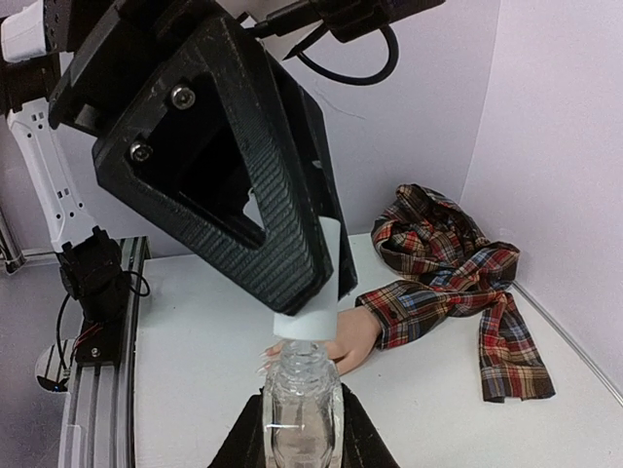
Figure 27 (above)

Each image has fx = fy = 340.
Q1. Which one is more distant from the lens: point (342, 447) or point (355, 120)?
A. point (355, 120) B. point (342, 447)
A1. A. point (355, 120)

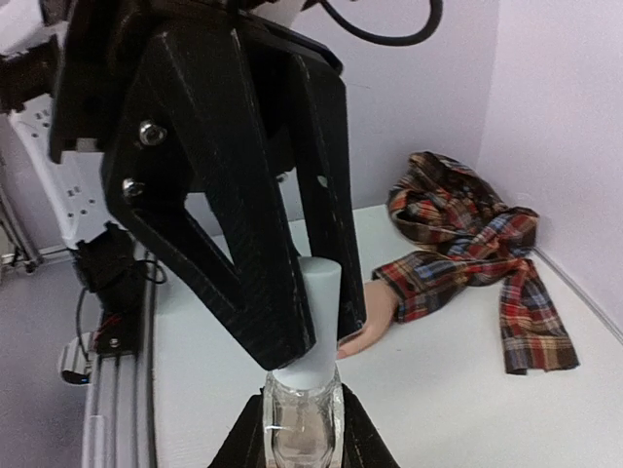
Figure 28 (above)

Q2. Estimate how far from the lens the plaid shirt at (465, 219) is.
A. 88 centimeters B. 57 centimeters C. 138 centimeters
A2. B. 57 centimeters

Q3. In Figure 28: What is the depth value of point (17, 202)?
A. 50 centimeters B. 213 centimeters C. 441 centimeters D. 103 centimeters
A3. A. 50 centimeters

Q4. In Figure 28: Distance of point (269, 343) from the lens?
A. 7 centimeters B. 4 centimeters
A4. A. 7 centimeters

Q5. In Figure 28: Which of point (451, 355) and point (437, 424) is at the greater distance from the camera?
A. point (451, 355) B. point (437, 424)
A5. A. point (451, 355)

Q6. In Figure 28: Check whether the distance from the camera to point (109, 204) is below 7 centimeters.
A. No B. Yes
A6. A. No

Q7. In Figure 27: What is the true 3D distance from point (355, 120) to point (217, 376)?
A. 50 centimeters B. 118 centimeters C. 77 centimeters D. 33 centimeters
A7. A. 50 centimeters

